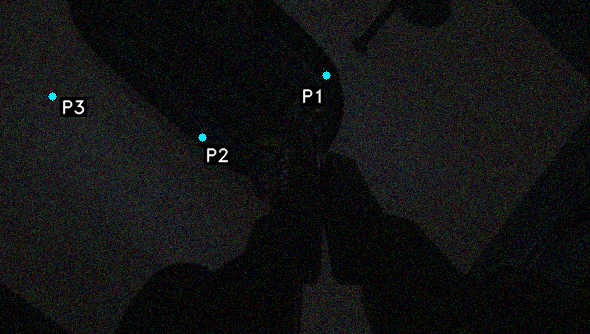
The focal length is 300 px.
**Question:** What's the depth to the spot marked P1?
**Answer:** Maybe 32.7 centimeters.

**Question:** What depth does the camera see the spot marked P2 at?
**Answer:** That's 31.9 centimeters.

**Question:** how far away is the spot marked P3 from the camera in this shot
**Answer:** Depth: 30.0 centimeters.

